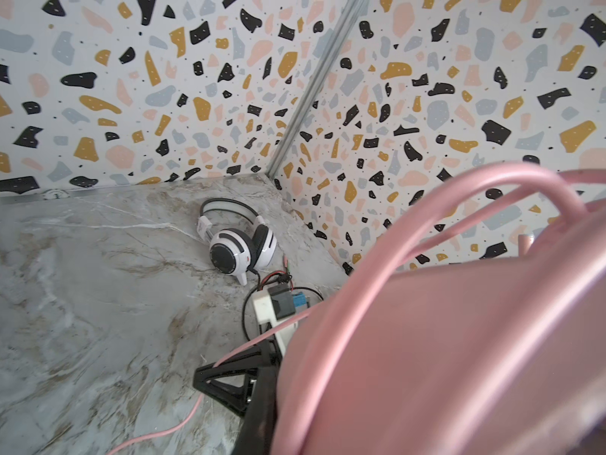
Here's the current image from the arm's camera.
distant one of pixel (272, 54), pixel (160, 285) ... pixel (272, 54)
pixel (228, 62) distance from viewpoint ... 22.5 inches
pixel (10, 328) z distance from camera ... 12.7 inches
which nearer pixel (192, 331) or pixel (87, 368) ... pixel (87, 368)
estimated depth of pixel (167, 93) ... 20.7 inches
